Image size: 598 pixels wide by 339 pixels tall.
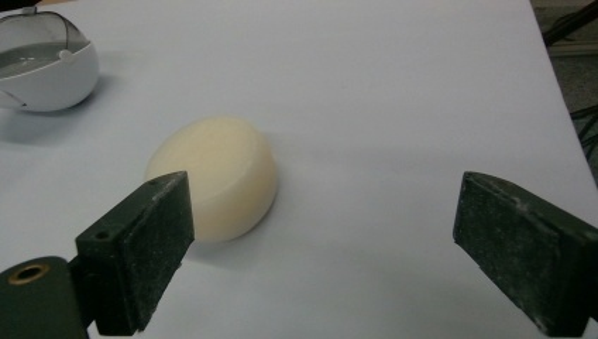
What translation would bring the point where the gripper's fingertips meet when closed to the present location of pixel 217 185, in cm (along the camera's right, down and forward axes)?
(-4.6, 0.1, 2.7)

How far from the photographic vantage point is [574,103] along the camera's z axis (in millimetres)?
884

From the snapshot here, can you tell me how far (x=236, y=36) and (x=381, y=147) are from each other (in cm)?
19.8

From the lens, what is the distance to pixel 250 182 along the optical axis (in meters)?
0.143

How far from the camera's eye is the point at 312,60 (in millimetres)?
240

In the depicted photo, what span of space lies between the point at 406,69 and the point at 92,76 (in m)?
0.267

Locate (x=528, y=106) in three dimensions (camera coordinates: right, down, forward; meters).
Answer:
(0.127, -0.034, 0.168)

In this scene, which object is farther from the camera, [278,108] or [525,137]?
[278,108]

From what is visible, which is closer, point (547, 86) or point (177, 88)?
point (547, 86)

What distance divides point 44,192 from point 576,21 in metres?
1.329

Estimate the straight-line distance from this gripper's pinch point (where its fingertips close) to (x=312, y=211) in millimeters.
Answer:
51

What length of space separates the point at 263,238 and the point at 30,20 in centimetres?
29.7

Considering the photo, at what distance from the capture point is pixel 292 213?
0.162 m

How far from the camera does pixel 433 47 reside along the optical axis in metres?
0.215

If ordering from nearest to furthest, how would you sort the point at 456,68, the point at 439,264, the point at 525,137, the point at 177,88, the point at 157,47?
the point at 439,264 < the point at 525,137 < the point at 456,68 < the point at 177,88 < the point at 157,47

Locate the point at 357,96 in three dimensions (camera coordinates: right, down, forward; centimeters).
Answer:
(3.9, -4.8, 20.3)

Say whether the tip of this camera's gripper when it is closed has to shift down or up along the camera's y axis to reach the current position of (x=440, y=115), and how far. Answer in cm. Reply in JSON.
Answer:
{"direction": "up", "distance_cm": 3.8}

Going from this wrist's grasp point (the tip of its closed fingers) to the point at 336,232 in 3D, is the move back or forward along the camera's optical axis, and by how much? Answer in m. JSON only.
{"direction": "forward", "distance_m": 0.038}

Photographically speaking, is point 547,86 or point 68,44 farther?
point 68,44

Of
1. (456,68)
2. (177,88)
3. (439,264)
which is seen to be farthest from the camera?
(177,88)

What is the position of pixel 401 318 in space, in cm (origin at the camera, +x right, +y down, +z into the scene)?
(4.1, 6.0, 12.2)

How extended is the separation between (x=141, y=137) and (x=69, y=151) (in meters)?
0.067

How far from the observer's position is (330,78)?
0.725 feet

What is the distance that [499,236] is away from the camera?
7.6cm

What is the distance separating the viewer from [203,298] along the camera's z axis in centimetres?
14.5

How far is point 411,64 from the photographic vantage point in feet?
0.688

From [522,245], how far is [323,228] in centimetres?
9.3
